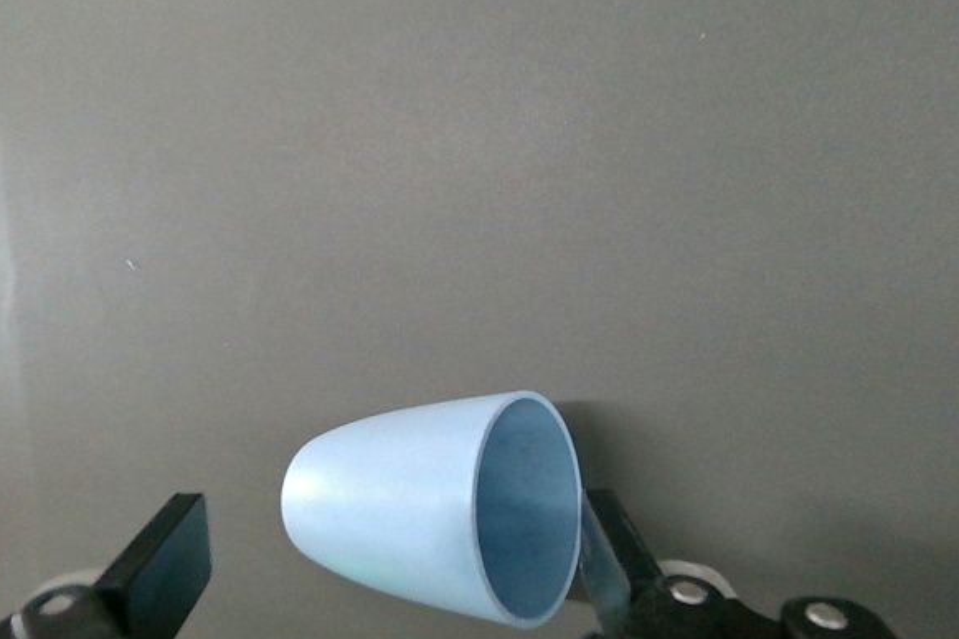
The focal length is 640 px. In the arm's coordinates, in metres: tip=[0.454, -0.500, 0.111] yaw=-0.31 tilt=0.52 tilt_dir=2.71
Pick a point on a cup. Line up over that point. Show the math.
Cup: pixel (441, 506)
Where the gripper would land: (459, 492)
Offset right in the image ≈ -0.008 m
Offset up in the image ≈ -0.006 m
Image right, in the arm's axes = (cos(yaw), sin(yaw)) = (cos(-0.31), sin(-0.31)) = (0.952, -0.305)
Image up, in the arm's axes = (-sin(yaw), cos(yaw)) = (0.305, 0.952)
Move = offset right × image right + offset up × image up = -0.008 × (0.952, -0.305) + (-0.006) × (0.305, 0.952) = (-0.009, -0.003) m
New position = tip + move = (0.454, -0.500) + (-0.009, -0.003) = (0.445, -0.503) m
Distance to move = √((-0.009)² + (-0.003)²) = 0.009 m
Lined up before the move (within 0.02 m)? 0.009 < 0.02, so yes
